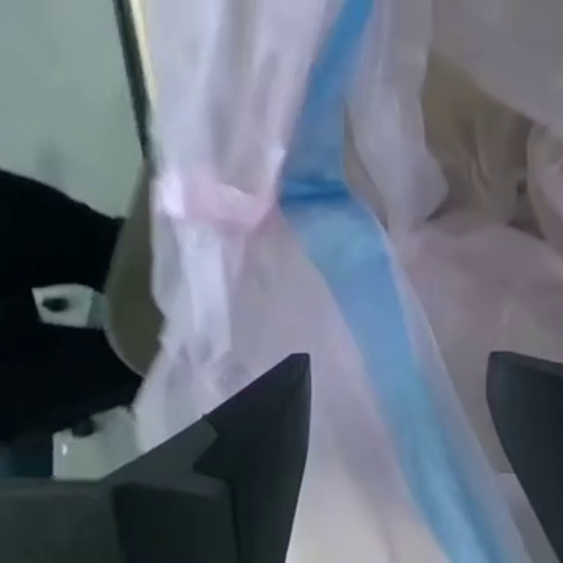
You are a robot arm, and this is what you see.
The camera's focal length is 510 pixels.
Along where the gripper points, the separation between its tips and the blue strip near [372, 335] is 27 millimetres.
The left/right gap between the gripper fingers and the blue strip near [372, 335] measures 5 millimetres left.
